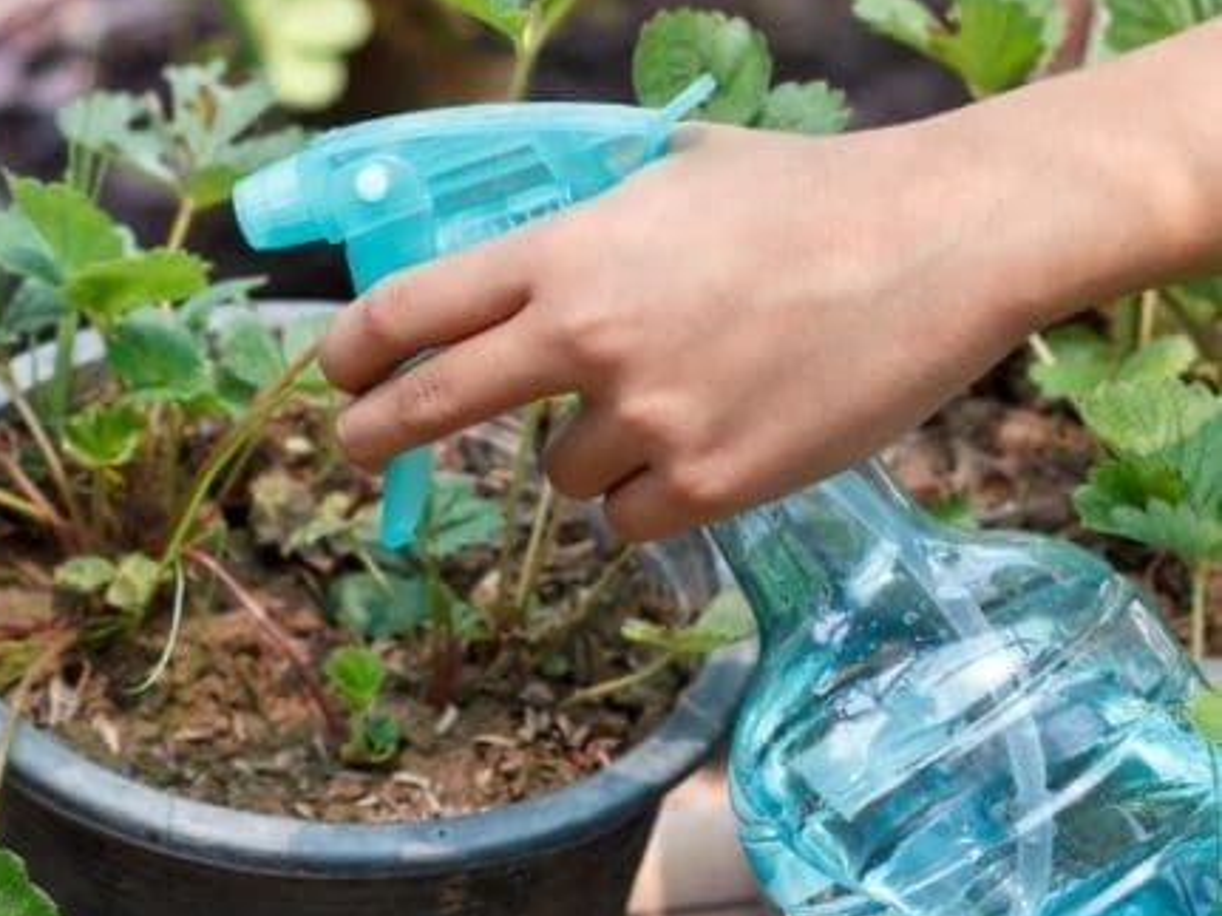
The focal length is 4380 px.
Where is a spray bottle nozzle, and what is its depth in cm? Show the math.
Location: (446, 199)
Endpoints: (253, 245), (707, 75)
Apparent size = √((707 − 253)² + (245 − 75)²) = 485 px
True size ≈ 9.6 cm
Depth = focal length × true size / apparent size = 4380 × 9.6 / 485 = 86.7 cm
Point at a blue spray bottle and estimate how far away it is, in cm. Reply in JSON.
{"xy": [874, 687], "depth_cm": 92.9}
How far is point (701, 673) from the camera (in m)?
0.982
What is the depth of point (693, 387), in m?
0.820
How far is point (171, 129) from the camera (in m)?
1.030
